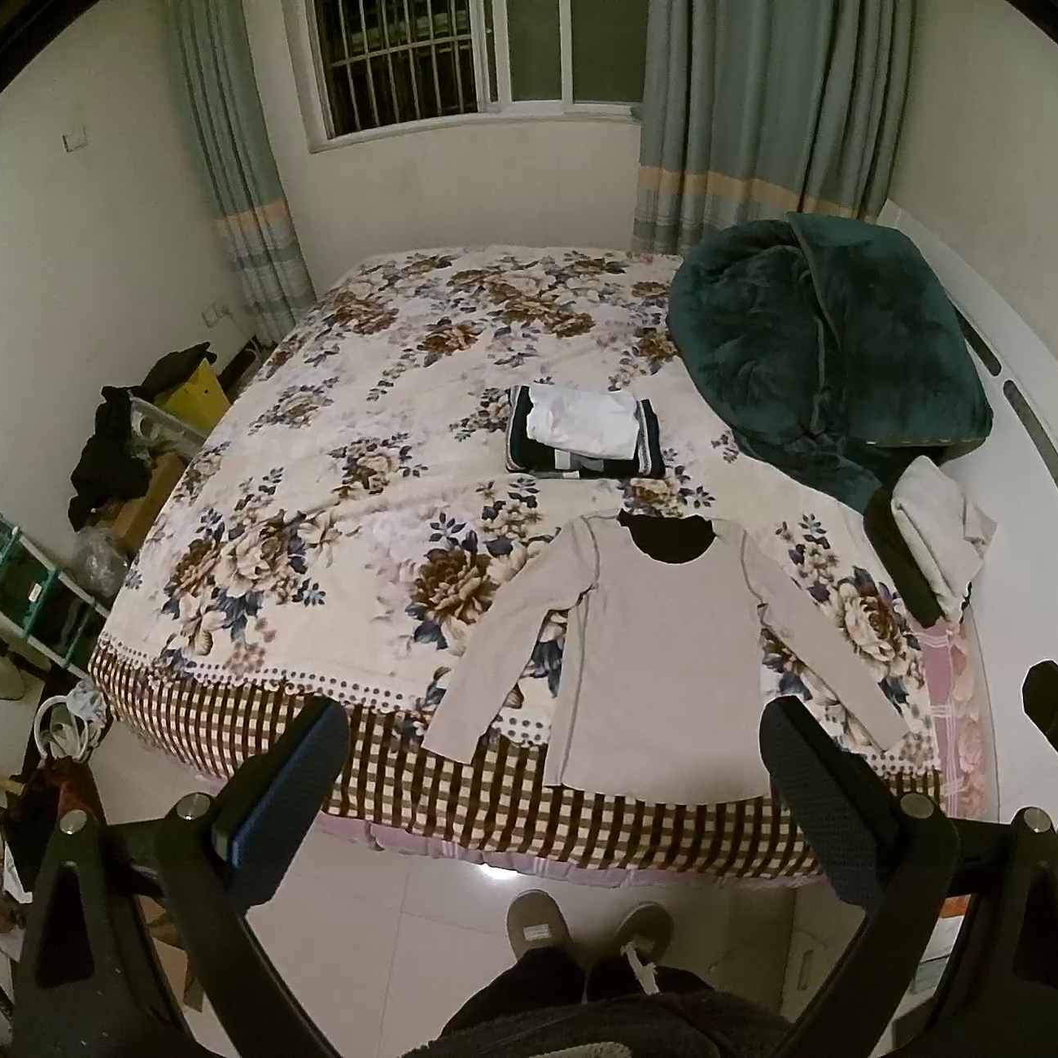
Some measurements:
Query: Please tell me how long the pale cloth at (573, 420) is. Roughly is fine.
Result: approximately 19 cm
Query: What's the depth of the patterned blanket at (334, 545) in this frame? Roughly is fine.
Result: approximately 81 cm
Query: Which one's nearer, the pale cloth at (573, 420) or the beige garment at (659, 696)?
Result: the beige garment
